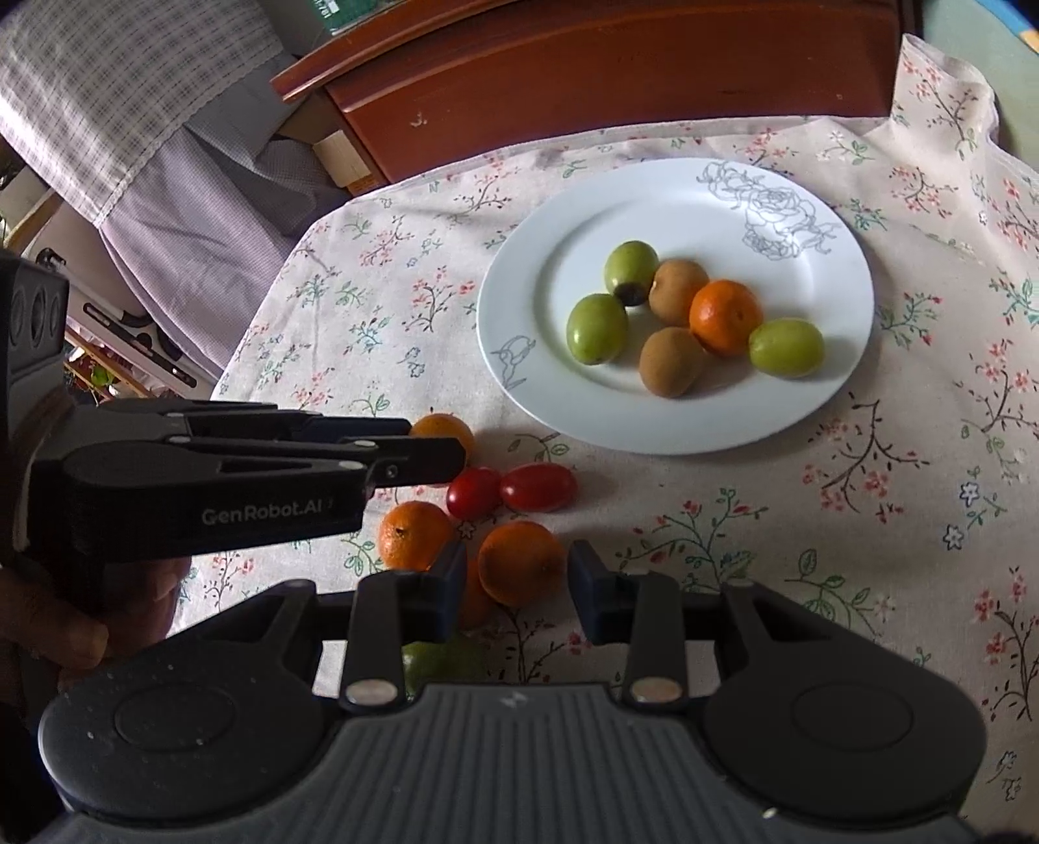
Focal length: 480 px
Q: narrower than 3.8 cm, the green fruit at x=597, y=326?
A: yes
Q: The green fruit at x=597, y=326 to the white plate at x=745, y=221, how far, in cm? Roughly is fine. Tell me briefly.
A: Approximately 12 cm.
